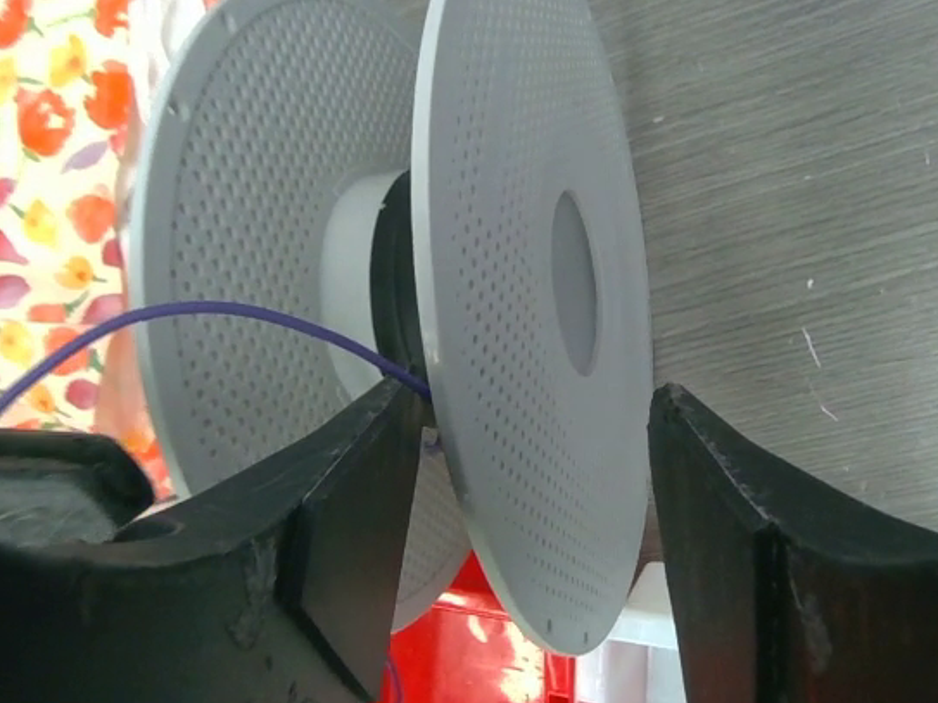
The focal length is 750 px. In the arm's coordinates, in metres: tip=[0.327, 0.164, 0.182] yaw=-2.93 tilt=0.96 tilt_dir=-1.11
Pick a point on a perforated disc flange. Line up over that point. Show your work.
Perforated disc flange: at (527, 227)
Going straight down, the gripper lands at: (674, 368)
Error right in the picture ≈ -0.007 m
Error up in the picture ≈ 0.037 m
Picture right, in the arm's axes = (cos(yaw), sin(yaw)) = (cos(-2.93), sin(-2.93)) = (-0.978, -0.210)
Picture up, in the arm's axes = (-sin(yaw), cos(yaw)) = (0.210, -0.978)
Move = error right × picture right + error up × picture up = -0.007 × (-0.978, -0.210) + 0.037 × (0.210, -0.978) = (0.015, -0.035) m
Target = tip + move = (0.327, 0.164) + (0.015, -0.035) = (0.342, 0.129) m
Distance to move = √(0.015² + (-0.035)²) = 0.038 m
Lined up already (within 0.02 m)? 0.038 ≥ 0.02, so no
